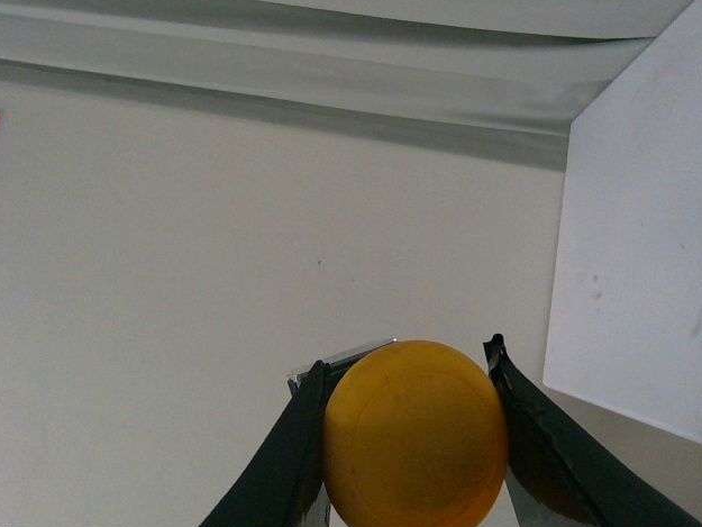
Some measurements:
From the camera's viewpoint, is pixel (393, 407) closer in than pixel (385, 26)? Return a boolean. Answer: true
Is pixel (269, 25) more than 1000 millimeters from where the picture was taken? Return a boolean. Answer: false
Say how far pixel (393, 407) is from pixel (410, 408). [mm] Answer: Straight line: 3 millimeters.
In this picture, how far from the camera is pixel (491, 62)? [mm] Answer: Looks like 622 millimeters.
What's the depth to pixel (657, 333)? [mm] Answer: The depth is 484 millimeters.
